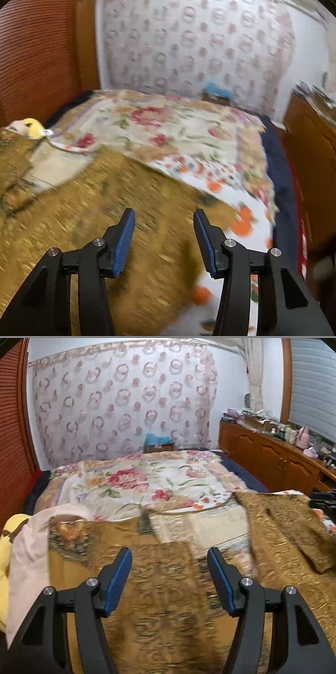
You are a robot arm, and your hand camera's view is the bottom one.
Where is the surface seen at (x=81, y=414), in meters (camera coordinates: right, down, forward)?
(-1.004, -1.068, 1.417)

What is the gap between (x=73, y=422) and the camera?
4.712 ft

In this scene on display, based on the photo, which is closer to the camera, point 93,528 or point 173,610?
point 173,610

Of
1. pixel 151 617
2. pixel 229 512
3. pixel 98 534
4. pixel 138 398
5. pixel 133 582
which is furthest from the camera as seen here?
pixel 138 398

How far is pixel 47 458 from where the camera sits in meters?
1.55

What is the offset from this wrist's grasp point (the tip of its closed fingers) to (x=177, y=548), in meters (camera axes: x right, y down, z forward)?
(0.012, 0.024, 0.092)

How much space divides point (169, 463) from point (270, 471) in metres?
1.04

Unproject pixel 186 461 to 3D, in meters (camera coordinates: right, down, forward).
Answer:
(0.145, -0.349, 1.199)

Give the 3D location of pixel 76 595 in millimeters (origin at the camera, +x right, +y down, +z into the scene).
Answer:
(-45, 44, 60)

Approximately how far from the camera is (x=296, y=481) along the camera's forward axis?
3.424 feet

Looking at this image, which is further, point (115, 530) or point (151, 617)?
point (115, 530)

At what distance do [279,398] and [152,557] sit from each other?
2193 mm

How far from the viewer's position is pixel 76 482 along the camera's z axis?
2.978 ft

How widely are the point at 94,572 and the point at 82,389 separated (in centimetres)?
197.6

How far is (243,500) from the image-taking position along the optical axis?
0.30 m

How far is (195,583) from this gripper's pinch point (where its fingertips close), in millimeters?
78

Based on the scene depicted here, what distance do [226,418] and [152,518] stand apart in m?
2.17

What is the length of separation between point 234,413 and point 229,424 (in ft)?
0.56

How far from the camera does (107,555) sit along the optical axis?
0.19 meters

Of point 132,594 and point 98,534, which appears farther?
point 98,534

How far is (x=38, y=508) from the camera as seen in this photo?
63.6 cm

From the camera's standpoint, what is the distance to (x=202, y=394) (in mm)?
1627

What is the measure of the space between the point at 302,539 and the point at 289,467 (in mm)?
1279

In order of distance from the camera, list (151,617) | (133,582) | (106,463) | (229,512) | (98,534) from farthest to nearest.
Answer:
(106,463) → (229,512) → (98,534) → (133,582) → (151,617)

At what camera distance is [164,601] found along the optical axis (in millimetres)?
153

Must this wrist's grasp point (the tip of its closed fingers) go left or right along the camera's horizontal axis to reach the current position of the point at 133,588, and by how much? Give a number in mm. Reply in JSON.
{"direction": "left", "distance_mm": 42}

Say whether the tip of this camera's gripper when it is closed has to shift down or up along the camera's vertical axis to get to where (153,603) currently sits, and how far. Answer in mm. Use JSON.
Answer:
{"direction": "down", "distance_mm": 69}
